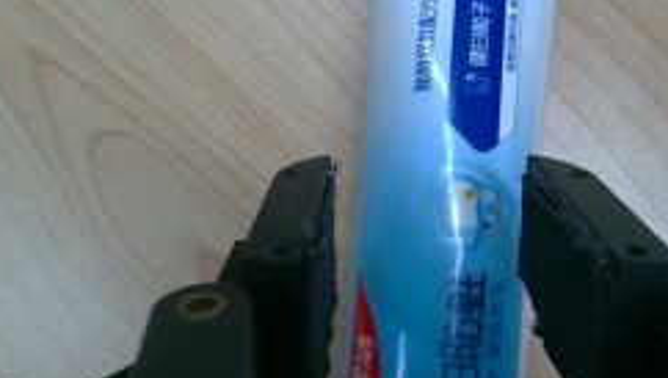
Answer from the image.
Q: Assess if the spot at pixel (97, 280) is at a larger distance from the camera than the toothpaste tube at (462, 183).
A: yes
Q: Assess if the spot at pixel (616, 293) is at a larger distance from the camera than the spot at pixel (114, 40).
A: no
Q: Assess if the spot at pixel (233, 117) is at a larger distance from the camera than the spot at pixel (431, 235).
A: yes
Q: Assess if the spot at pixel (172, 274) is at a larger distance from the camera than the spot at pixel (401, 357).
A: yes
